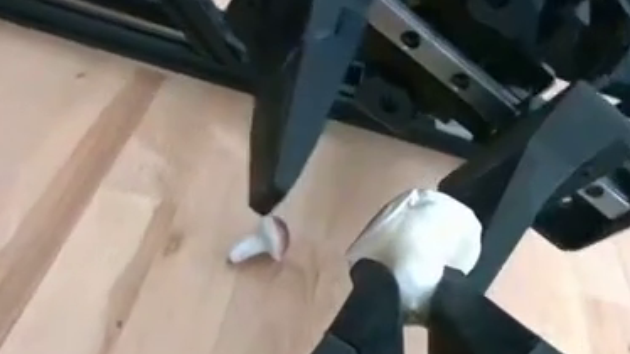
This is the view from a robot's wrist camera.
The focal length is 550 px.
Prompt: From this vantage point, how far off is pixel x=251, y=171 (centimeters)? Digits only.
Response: 11.6

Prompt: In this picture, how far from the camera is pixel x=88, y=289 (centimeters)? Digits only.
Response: 29.3

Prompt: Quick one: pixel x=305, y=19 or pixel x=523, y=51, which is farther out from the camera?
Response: pixel x=523, y=51

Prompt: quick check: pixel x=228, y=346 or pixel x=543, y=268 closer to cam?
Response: pixel x=228, y=346

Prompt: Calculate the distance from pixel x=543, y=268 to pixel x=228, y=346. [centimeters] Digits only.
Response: 23.1

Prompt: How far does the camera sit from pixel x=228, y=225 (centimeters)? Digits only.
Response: 34.3

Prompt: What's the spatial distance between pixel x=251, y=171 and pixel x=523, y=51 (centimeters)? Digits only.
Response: 9.4

